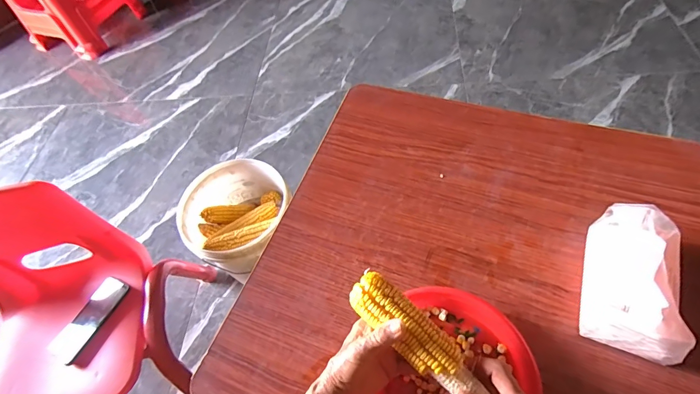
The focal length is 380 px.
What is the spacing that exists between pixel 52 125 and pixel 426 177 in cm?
128.7

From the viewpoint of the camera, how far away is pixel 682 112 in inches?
48.65

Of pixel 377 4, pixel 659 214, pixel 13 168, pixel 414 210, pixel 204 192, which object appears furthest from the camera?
pixel 377 4

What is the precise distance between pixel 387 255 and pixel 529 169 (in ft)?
0.882

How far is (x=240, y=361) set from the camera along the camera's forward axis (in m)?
0.473

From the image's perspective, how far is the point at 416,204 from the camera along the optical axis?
582 millimetres

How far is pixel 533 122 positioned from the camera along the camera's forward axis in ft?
2.093

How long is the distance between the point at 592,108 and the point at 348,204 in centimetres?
110.9

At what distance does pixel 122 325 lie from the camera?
678 millimetres

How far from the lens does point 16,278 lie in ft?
2.202

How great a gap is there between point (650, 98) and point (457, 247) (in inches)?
47.73

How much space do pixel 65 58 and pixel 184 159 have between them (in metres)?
0.688

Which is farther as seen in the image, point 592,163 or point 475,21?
point 475,21

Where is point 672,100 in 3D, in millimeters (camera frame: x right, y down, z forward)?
(1086, -323, 1264)

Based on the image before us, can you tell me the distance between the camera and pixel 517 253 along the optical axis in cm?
52.4

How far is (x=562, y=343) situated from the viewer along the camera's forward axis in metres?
0.456

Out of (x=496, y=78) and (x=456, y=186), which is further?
(x=496, y=78)

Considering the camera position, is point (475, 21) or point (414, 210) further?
point (475, 21)

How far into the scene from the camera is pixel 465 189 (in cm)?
58.7

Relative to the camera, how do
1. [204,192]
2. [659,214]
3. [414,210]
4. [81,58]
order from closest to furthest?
1. [659,214]
2. [414,210]
3. [204,192]
4. [81,58]

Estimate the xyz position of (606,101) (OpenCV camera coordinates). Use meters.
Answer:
(0.878, -0.327, 1.286)

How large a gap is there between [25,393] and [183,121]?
911 millimetres

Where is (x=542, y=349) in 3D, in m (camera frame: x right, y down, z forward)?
(0.232, 0.183, 0.452)
